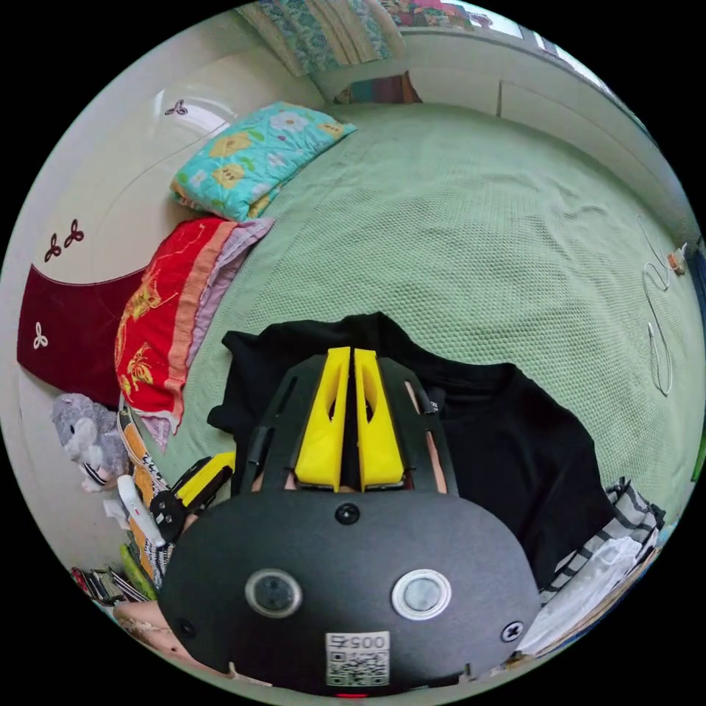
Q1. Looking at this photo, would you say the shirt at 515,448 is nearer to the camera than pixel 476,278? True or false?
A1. true

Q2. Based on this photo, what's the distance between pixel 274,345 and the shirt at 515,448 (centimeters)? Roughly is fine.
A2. 32 centimeters

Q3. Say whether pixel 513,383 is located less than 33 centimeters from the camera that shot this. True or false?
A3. true

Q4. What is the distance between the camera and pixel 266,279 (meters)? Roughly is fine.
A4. 0.33 meters

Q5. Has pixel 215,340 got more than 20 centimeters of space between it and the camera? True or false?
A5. true

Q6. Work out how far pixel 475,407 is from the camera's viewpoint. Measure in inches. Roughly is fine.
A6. 7 inches

